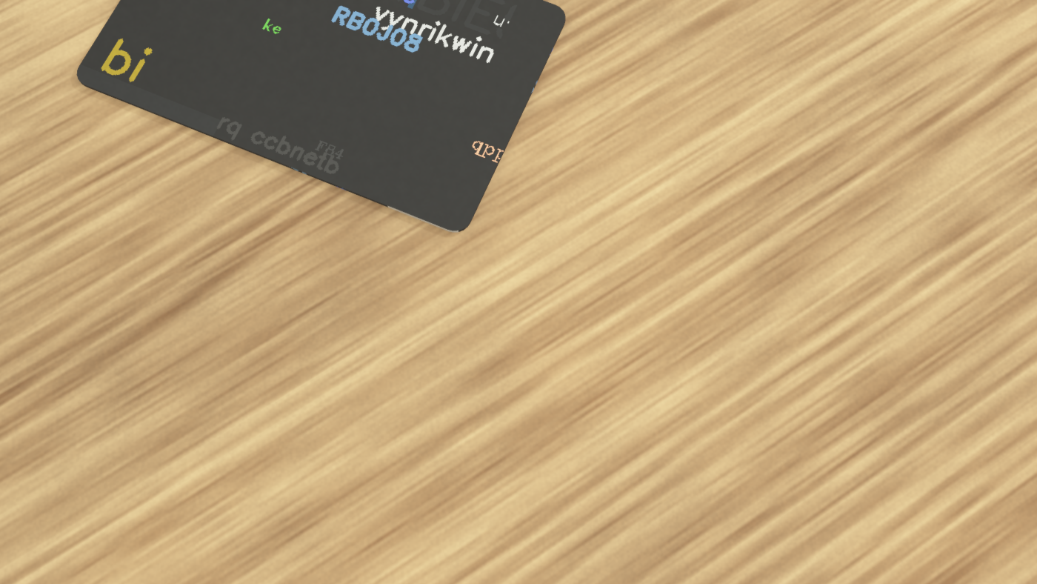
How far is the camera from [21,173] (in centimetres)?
22.1

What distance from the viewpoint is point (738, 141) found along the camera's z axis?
0.732 feet

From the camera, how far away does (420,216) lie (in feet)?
0.71

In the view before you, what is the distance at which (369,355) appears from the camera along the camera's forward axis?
20.9 cm

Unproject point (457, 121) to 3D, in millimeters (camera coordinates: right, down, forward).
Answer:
(-12, -34, 223)

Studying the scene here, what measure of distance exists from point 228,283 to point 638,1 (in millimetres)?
100

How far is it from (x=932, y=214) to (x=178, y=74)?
0.15m

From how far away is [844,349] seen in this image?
209 millimetres

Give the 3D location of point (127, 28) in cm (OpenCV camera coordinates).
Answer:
(-8.0, -5.4, 23.0)

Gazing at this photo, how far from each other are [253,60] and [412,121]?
0.04 metres

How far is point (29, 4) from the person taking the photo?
0.23 meters

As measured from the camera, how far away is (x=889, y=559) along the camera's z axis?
19.7 cm

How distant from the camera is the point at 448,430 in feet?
0.67

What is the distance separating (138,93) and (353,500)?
93mm

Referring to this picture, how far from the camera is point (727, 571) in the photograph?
19.6 cm

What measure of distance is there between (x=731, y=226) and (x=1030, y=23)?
0.08 metres

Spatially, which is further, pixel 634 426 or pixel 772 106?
pixel 772 106

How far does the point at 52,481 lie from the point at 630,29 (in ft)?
0.46

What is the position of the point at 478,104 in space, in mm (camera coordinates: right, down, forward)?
(-8, -37, 225)
